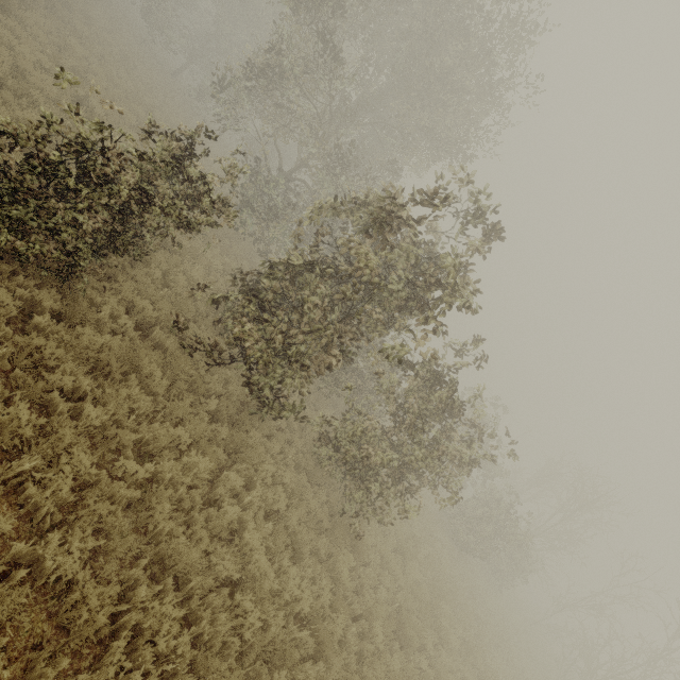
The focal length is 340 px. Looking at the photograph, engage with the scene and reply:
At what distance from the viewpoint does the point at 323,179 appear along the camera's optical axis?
17.3 metres

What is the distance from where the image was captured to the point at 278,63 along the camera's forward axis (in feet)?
45.2

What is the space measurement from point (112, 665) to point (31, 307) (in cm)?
536

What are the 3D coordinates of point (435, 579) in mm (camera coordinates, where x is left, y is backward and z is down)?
(-3830, -13695, 9651)

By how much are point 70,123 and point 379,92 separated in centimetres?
1483

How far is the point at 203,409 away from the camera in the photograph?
26.0 feet

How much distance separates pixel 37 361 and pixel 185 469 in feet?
9.56

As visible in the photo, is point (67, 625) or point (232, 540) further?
point (232, 540)

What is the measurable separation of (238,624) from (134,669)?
154cm

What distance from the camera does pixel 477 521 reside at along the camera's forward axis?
20000 millimetres

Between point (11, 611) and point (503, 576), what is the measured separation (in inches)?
1038

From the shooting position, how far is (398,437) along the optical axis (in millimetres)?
9688

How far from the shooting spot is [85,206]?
4762mm

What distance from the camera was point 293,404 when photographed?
736cm

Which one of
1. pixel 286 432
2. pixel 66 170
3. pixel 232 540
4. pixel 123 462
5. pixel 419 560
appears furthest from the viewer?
pixel 419 560

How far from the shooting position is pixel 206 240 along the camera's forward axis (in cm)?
1445

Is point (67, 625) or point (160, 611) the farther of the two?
point (160, 611)

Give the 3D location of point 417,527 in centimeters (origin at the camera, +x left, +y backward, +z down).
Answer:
(-364, -1605, 885)

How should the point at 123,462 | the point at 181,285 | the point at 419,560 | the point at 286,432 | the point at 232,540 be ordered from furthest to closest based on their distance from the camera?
the point at 419,560 → the point at 286,432 → the point at 181,285 → the point at 232,540 → the point at 123,462

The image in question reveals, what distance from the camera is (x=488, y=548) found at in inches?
748

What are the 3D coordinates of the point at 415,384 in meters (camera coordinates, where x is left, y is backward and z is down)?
(-1.83, -8.20, 1.06)

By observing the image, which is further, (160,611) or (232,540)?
(232,540)

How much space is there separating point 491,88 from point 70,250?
60.4ft
